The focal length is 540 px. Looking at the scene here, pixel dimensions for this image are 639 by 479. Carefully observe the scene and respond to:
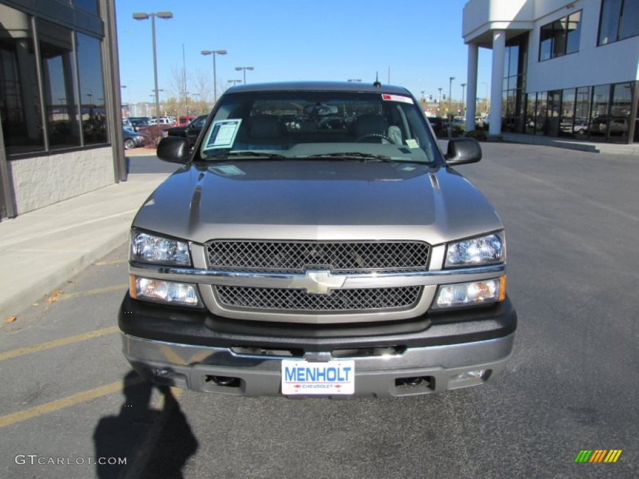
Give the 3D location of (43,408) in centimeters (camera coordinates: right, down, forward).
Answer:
(-163, 100, 317)

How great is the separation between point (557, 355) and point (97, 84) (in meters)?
11.1

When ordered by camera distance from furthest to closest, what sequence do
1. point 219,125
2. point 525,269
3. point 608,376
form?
point 525,269 > point 219,125 > point 608,376

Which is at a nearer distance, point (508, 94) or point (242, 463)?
point (242, 463)

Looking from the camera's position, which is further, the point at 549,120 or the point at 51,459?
the point at 549,120

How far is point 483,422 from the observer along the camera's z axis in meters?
3.00

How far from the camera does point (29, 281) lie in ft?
16.8

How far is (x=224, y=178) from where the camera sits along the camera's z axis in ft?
10.5

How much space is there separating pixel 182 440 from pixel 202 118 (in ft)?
71.8

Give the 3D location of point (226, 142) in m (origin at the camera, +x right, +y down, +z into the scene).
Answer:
(-0.68, -0.72, 3.97)

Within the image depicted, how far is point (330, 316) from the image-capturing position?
99.0 inches

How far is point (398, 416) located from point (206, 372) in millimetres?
1198

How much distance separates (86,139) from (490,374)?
411 inches

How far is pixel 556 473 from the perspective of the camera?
2570mm

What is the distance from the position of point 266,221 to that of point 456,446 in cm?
153

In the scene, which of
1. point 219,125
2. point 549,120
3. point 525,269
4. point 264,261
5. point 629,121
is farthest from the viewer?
point 549,120

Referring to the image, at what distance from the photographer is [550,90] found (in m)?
30.4

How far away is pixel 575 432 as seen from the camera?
9.46ft

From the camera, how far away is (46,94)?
930cm

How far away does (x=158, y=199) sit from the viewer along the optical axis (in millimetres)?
2965

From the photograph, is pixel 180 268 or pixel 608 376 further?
pixel 608 376

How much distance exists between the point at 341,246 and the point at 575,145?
79.4 feet

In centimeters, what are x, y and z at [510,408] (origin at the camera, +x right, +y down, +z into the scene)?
(111, 99, 312)
